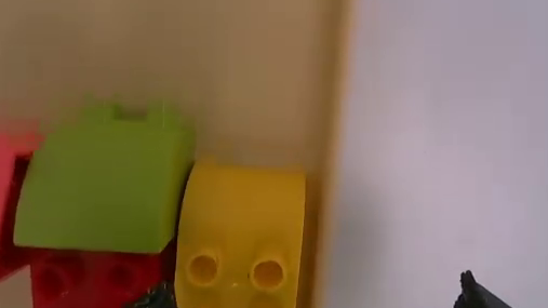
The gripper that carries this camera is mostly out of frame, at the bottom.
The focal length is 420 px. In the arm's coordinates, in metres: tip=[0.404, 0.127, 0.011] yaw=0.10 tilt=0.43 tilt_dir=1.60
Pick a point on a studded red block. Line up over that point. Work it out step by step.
Studded red block: pixel (91, 296)
Going straight down, the gripper lands at: (310, 263)
Offset right in the image ≈ -0.056 m
Offset up in the image ≈ -0.001 m
Image right, in the arm's axes = (cos(yaw), sin(yaw)) = (cos(0.10), sin(0.10)) = (0.995, 0.100)
Image up, in the arm's axes = (-sin(yaw), cos(yaw)) = (-0.100, 0.995)
Move = offset right × image right + offset up × image up = -0.056 × (0.995, 0.100) + (-0.001) × (-0.100, 0.995) = (-0.056, -0.007) m
New position = tip + move = (0.404, 0.127) + (-0.056, -0.007) = (0.348, 0.120) m
Distance to move = √((-0.056)² + (-0.007)²) = 0.056 m
Lined up before moving (within 0.02 m)? 0.056 ≥ 0.02, so no
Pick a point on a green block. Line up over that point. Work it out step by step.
Green block: pixel (103, 177)
Going straight down, the gripper lands at: (310, 263)
Offset right in the image ≈ -0.049 m
Offset up in the image ≈ 0.030 m
Image right, in the arm's axes = (cos(yaw), sin(yaw)) = (cos(0.10), sin(0.10)) = (0.995, 0.100)
Image up, in the arm's axes = (-sin(yaw), cos(yaw)) = (-0.100, 0.995)
Move = offset right × image right + offset up × image up = -0.049 × (0.995, 0.100) + 0.030 × (-0.100, 0.995) = (-0.052, 0.025) m
New position = tip + move = (0.404, 0.127) + (-0.052, 0.025) = (0.352, 0.152) m
Distance to move = √((-0.052)² + 0.025²) = 0.058 m
Lined up before moving (within 0.02 m)? 0.058 ≥ 0.02, so no
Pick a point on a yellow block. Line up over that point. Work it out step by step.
Yellow block: pixel (244, 268)
Going straight down, the gripper lands at: (310, 263)
Offset right in the image ≈ -0.017 m
Offset up in the image ≈ 0.007 m
Image right, in the arm's axes = (cos(yaw), sin(yaw)) = (cos(0.10), sin(0.10)) = (0.995, 0.100)
Image up, in the arm's axes = (-sin(yaw), cos(yaw)) = (-0.100, 0.995)
Move = offset right × image right + offset up × image up = -0.017 × (0.995, 0.100) + 0.007 × (-0.100, 0.995) = (-0.018, 0.005) m
New position = tip + move = (0.404, 0.127) + (-0.018, 0.005) = (0.386, 0.132) m
Distance to move = √((-0.018)² + 0.005²) = 0.019 m
Lined up before moving (within 0.02 m)? 0.019 < 0.02, so yes
